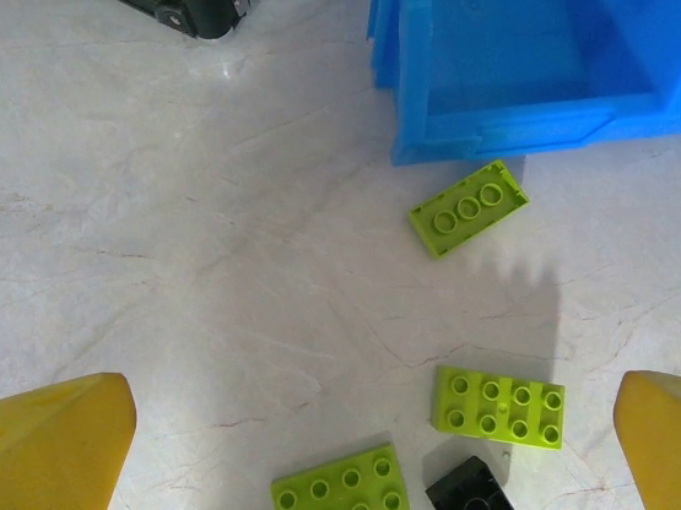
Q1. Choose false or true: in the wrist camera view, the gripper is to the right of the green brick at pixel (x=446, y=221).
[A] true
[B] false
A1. B

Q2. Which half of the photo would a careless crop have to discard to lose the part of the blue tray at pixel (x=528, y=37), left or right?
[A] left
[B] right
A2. B

